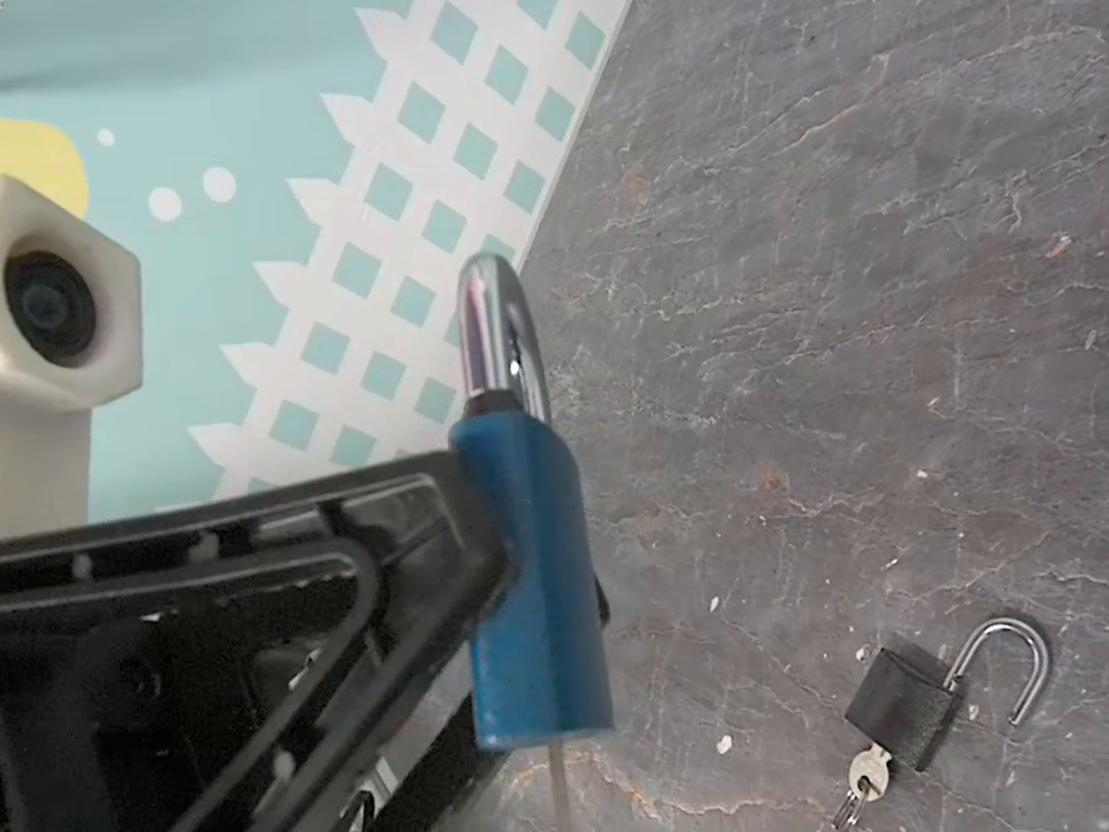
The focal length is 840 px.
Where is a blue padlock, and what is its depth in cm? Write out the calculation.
Pixel: (545, 696)
Opposite edges: (498, 256), (546, 742)
Apparent span = sqrt((546 - 498)^2 + (742 - 256)^2) = 488 px
Actual span: about 5.8 cm
Distance from the camera = focal length * actual span / apparent span = 840 * 5.8 / 488 = 10.0 cm
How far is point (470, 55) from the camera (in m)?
0.639
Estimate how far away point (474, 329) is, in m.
0.108
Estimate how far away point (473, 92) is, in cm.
64.8
